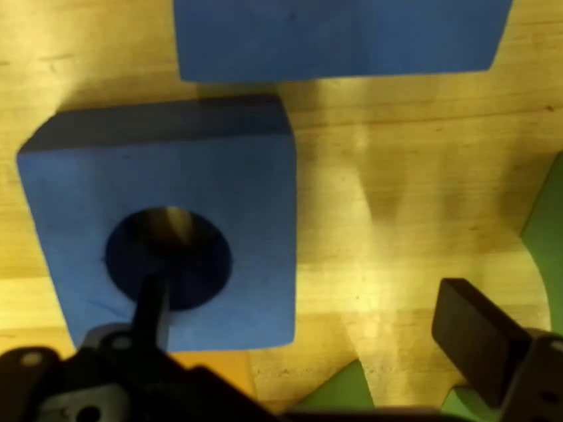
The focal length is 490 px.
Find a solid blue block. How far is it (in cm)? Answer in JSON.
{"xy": [249, 40], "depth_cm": 11.3}
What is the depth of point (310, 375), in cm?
22.0
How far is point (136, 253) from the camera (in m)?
0.17
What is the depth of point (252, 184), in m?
0.14
